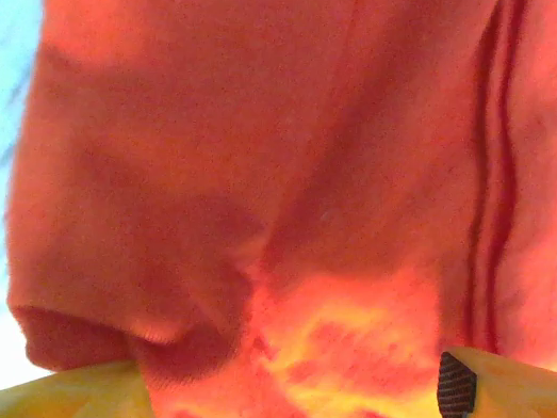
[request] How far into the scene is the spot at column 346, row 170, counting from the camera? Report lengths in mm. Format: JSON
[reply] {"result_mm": 83}
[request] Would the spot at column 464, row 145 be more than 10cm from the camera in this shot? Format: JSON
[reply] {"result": false}
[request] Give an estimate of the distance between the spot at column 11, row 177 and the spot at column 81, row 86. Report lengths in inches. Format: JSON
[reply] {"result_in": 0.9}
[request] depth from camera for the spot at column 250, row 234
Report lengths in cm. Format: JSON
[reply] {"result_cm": 8.5}
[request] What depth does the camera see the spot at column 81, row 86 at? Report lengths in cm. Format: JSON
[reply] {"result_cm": 7.3}
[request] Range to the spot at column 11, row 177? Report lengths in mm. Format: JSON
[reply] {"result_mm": 78}
